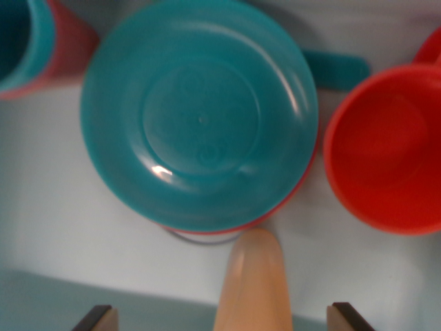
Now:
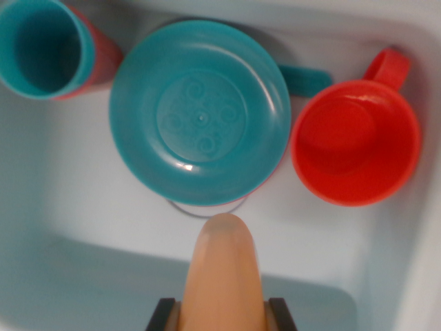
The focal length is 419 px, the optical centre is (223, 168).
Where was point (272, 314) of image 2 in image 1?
on the gripper
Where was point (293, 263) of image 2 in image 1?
out of view
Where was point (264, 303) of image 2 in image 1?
on the gripper
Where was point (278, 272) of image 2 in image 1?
out of view
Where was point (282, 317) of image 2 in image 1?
on the gripper
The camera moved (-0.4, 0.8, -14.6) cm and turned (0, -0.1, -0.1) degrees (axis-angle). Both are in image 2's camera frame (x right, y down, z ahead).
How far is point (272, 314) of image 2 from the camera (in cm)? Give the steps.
In image 1: it moves with the camera, so can't triangulate
Depth by eye ≈ 13.4 cm
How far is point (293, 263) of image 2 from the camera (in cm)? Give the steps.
In image 1: out of view, so can't triangulate
Depth by eye ≈ 34.8 cm
